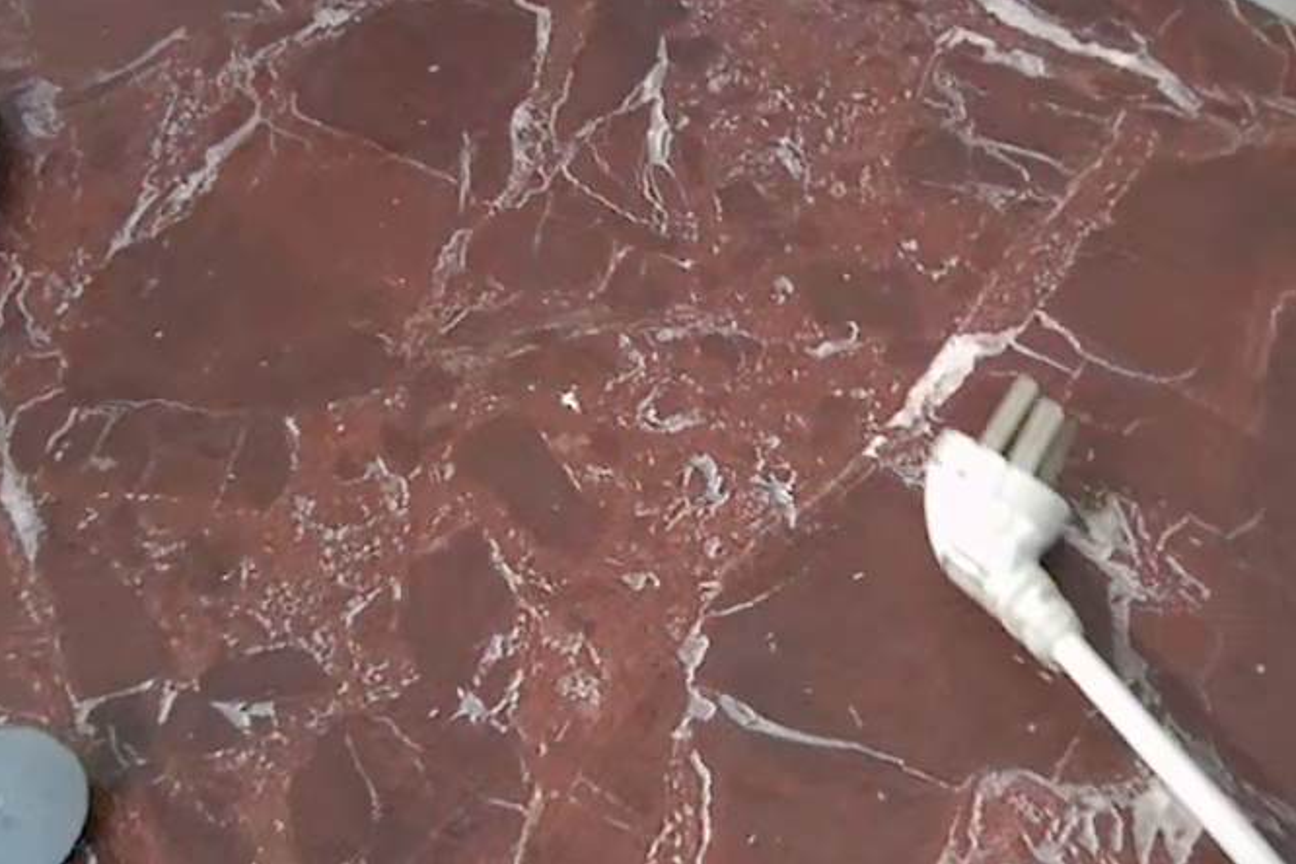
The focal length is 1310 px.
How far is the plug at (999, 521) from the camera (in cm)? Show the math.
Actual span ~ 3.4 cm
Endpoints: (926, 525), (1068, 519)
Apparent span = sqrt((1068 - 926)**2 + (525 - 519)**2) = 142 px
Distance from the camera = focal length * actual span / apparent span = 1310 * 3.4 / 142 = 31.4 cm
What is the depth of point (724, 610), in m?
0.324
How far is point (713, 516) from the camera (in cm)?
33.9
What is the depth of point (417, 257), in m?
0.405
